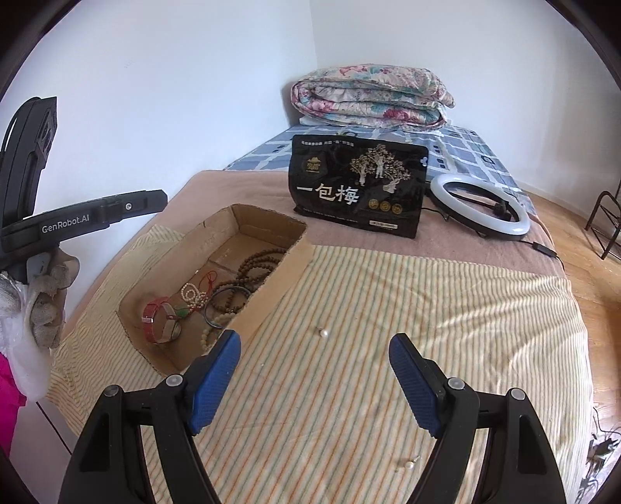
Input: Which is more close to camera, pixel x=122, y=382 or pixel x=353, y=422?
A. pixel x=353, y=422
B. pixel x=122, y=382
Output: A.
Input: Quick one: depth of pixel x=180, y=325?
A. 0.062 m
B. 0.609 m
C. 0.133 m
D. 0.285 m
Output: D.
Input: Say the depth of pixel x=389, y=263.
A. 0.111 m
B. 0.580 m
C. 0.334 m
D. 0.192 m
Output: C.
